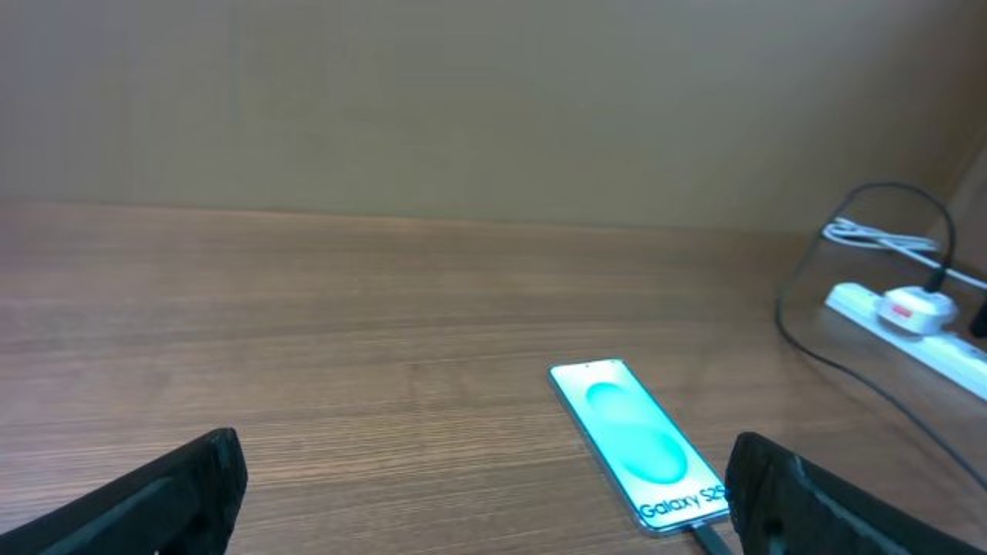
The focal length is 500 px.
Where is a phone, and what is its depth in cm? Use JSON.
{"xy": [666, 480], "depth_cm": 31.4}
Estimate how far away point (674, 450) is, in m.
0.337
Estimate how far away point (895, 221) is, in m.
0.864
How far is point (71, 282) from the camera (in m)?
0.401
